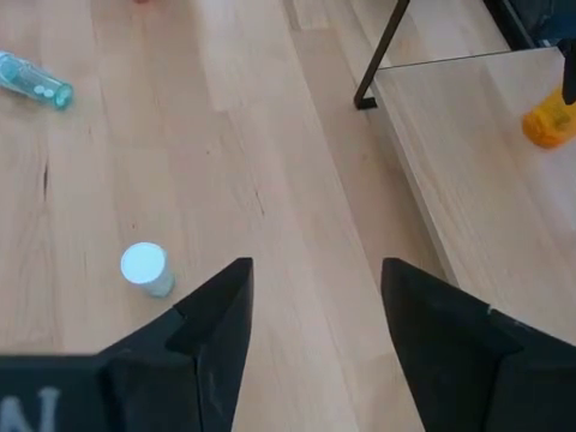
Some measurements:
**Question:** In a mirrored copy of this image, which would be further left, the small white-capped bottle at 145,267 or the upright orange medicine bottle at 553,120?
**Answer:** The upright orange medicine bottle.

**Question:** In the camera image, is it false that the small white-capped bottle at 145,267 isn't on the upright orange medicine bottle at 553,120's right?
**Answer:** No.

